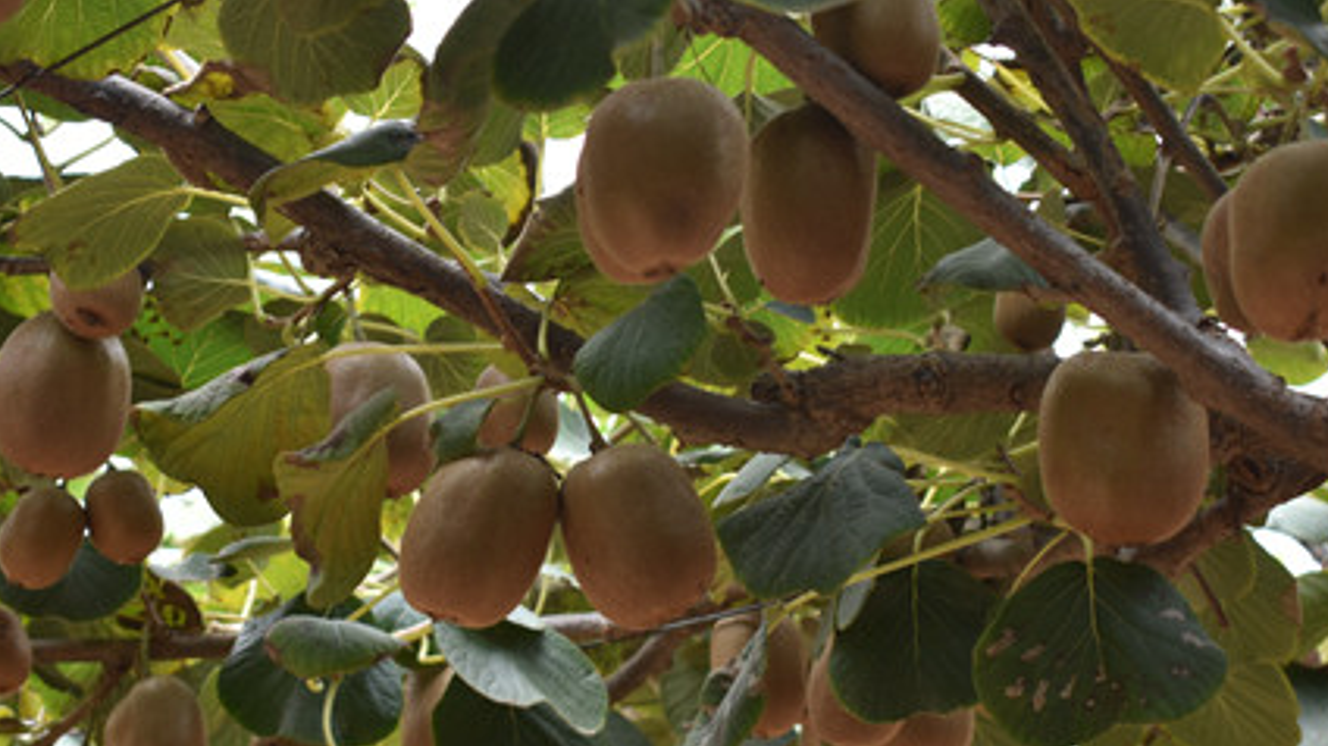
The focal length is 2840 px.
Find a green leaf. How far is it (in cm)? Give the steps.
Pixel: (1094, 653)
Edge pixels: (975, 672), (1223, 650)
Size in pixels = sqrt((1223 - 975)^2 + (672 - 650)^2) = 249 px
Real size: about 9.5 cm
Depth = focal length * real size / size in pixels = 2840 * 9.5 / 249 = 108.4 cm
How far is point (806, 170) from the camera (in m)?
0.94
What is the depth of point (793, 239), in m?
0.94
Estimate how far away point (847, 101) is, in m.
0.92
